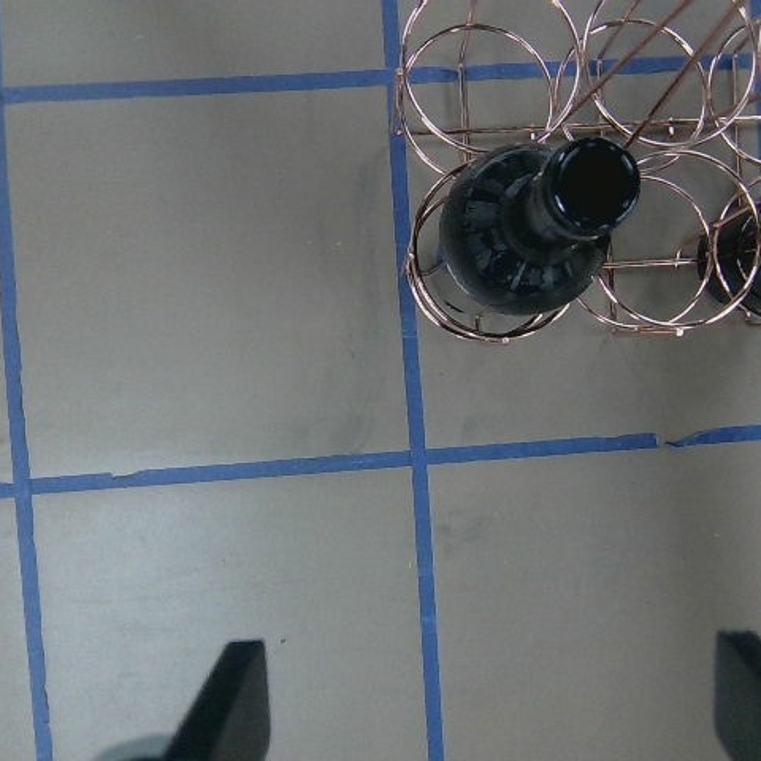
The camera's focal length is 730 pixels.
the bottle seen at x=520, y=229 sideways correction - Right by 2.0 cm
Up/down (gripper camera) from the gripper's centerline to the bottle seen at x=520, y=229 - Up
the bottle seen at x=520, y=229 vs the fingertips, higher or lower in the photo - Higher
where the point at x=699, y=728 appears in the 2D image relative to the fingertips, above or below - Below
